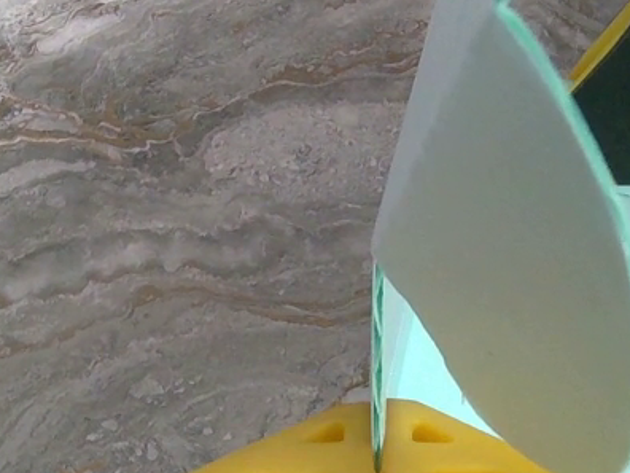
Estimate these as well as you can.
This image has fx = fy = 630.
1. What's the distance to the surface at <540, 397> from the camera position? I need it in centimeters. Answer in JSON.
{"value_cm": 6.4}
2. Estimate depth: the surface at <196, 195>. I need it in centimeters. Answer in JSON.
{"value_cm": 25.5}
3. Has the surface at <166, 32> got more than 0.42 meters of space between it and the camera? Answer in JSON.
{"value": false}
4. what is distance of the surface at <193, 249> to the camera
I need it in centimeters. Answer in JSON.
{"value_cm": 24.4}
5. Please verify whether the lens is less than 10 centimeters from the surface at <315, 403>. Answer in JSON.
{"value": false}
